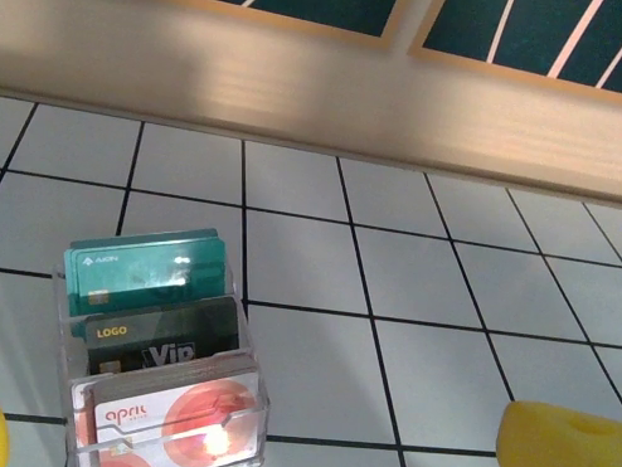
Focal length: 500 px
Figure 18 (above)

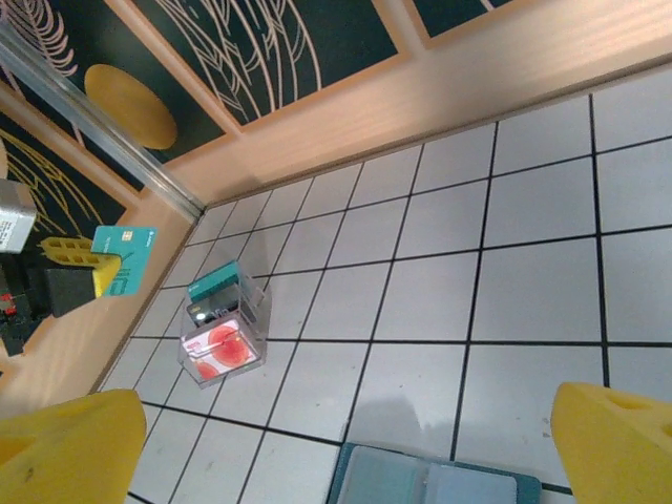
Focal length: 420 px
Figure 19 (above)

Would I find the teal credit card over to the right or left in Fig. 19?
left
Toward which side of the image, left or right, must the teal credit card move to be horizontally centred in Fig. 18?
right
